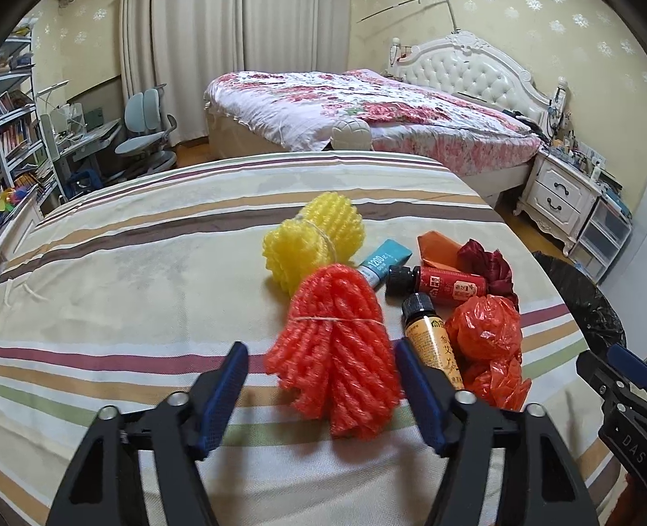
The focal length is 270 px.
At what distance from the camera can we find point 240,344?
4.23 inches

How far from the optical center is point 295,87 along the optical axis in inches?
41.78

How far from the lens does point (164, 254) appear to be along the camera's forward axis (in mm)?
200

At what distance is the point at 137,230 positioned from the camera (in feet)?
0.750

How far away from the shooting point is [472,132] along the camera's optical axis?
0.811 metres

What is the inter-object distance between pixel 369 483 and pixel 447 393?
0.064 meters

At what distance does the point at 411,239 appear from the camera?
0.221 metres

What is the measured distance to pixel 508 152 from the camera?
1002 mm

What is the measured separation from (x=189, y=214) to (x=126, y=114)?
2.379m

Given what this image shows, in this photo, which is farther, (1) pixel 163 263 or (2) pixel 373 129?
(2) pixel 373 129

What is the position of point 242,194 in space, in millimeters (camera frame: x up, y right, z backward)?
(75, -88, -272)

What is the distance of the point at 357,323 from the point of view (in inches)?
4.18

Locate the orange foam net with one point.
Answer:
[335,356]

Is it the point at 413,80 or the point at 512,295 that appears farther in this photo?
the point at 413,80

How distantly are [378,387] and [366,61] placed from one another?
3.594 meters

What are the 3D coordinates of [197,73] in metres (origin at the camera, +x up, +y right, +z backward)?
(1.854, -1.199, -1.850)

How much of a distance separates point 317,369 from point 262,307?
0.077m

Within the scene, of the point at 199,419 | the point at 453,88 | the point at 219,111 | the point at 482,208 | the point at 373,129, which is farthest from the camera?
the point at 453,88
